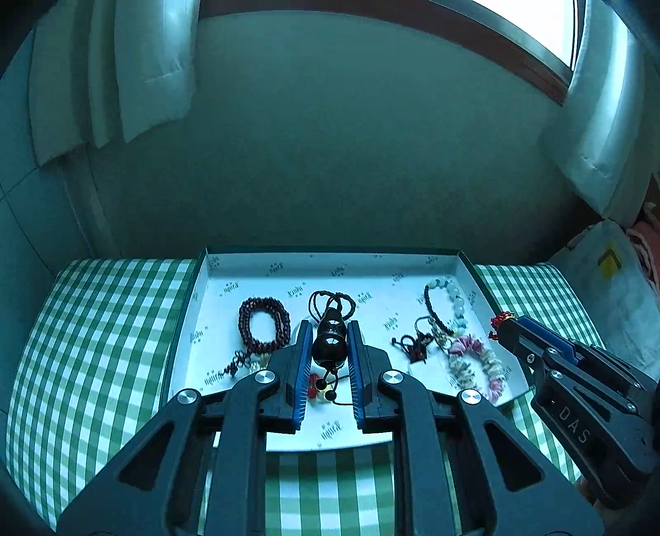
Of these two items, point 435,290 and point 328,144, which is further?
point 328,144

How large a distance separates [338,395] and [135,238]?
65.7 cm

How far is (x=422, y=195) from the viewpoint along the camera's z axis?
1.703ft

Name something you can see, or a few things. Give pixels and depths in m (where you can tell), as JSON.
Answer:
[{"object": "dark gourd pendant", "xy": [329, 346], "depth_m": 0.111}, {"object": "white-lined tray", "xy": [248, 264], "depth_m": 0.287}, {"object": "pale bead bracelet", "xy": [448, 301]}, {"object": "dark red bead bracelet", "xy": [262, 326]}]

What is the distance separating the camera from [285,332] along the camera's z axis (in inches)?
8.79

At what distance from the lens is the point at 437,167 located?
1.555 feet

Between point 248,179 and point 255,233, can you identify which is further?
point 255,233

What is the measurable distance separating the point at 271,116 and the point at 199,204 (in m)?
0.251

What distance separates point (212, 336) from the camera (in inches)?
8.69

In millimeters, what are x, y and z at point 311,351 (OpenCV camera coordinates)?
(-8, 37, 106)

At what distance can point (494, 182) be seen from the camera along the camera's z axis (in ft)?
1.617

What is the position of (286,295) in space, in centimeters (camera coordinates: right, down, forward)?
(-4.8, 3.0, 27.1)

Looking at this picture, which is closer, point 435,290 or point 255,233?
point 435,290

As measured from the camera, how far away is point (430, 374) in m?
0.211

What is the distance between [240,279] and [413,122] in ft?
1.348

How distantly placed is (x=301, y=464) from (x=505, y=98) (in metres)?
0.674

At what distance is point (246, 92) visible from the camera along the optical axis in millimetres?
347

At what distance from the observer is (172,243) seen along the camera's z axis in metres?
0.562
